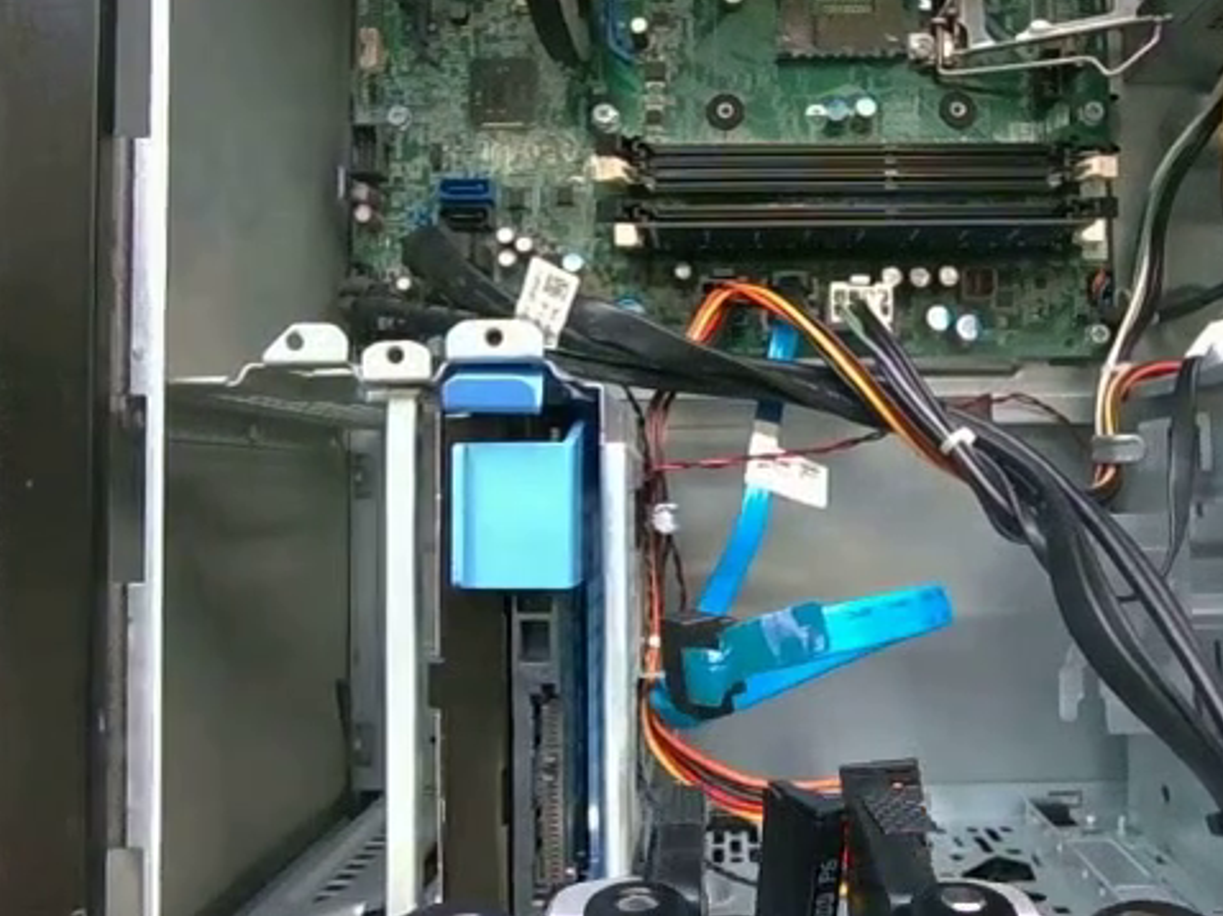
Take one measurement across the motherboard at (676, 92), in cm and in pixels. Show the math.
Real span ≈ 24.2 cm
Endpoints: (356, 92), (1109, 92)
Span in the image = 1109 - 356 = 753 px
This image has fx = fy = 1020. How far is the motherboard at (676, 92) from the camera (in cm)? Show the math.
Depth = focal length * real span / span in the image = 1020 * 24.2 / 753 = 32.8 cm
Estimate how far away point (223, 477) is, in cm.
24.7
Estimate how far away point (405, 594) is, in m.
0.18
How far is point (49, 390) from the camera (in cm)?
16.5
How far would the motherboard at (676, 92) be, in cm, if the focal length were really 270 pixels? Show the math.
Depth = focal length * real span / span in the image = 270 * 24.2 / 753 = 8.7 cm
